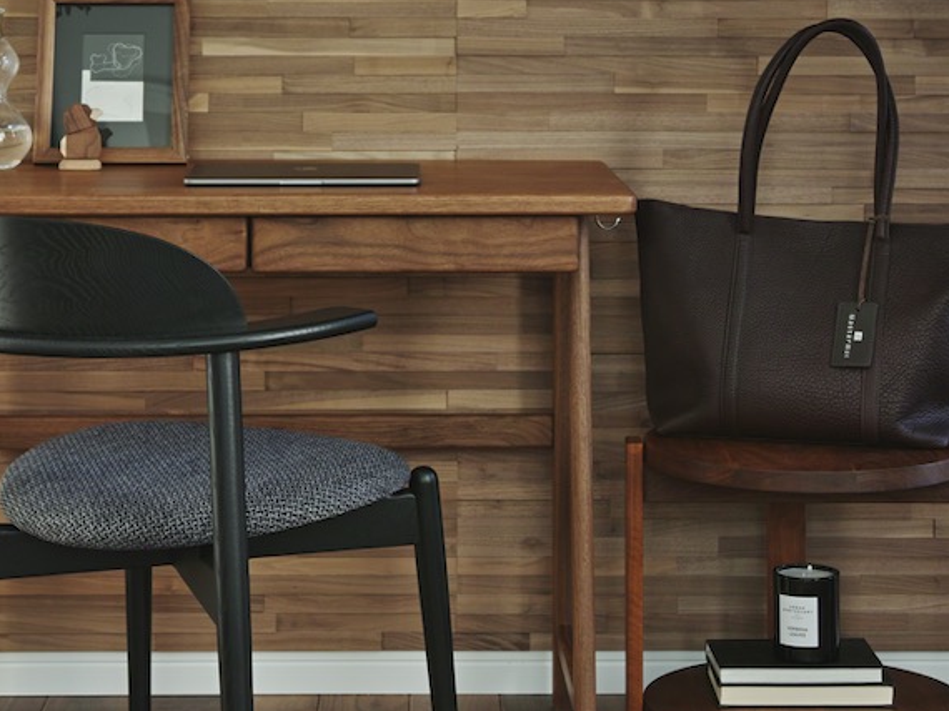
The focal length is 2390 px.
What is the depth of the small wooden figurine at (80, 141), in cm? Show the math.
Endpoints: (82, 103), (80, 170)
True span ≈ 8.6 cm
Span in the image = √((82 - 80)² + (170 - 103)²) = 67 px
Distance from the camera = focal length × true span / span in the image = 2390 × 8.6 / 67 = 306.8 cm
